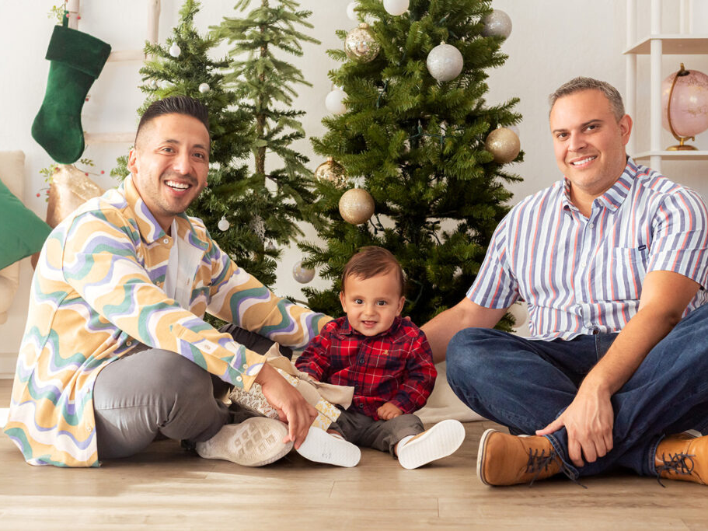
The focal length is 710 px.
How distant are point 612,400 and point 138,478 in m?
0.93

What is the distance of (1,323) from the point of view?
2781 mm

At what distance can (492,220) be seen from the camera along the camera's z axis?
2.20 meters

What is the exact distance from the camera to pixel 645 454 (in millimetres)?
1349

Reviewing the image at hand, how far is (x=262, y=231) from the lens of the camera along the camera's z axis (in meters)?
2.51

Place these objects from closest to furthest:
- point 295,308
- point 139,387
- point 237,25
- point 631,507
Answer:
point 631,507, point 139,387, point 295,308, point 237,25

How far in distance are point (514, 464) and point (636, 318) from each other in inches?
15.7

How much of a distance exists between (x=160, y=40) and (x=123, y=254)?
1.83 metres

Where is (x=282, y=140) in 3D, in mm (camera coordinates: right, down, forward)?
(-253, -444, 2524)

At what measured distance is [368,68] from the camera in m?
2.26

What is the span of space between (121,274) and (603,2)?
7.72ft

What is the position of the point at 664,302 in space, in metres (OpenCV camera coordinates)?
(0.63, 0.08, 1.41)

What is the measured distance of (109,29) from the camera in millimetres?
3049

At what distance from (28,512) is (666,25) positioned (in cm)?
284

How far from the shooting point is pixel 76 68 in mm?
2916

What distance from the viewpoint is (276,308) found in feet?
6.18

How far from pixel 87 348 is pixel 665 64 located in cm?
247

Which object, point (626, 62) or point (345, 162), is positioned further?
point (626, 62)

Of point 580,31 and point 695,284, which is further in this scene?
point 580,31

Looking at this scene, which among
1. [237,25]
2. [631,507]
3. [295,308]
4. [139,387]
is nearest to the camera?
[631,507]

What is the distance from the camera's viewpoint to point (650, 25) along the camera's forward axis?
2764 mm

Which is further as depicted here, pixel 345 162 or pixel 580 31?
pixel 580 31

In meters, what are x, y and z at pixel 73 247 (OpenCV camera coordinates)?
(-0.59, -0.04, 1.50)
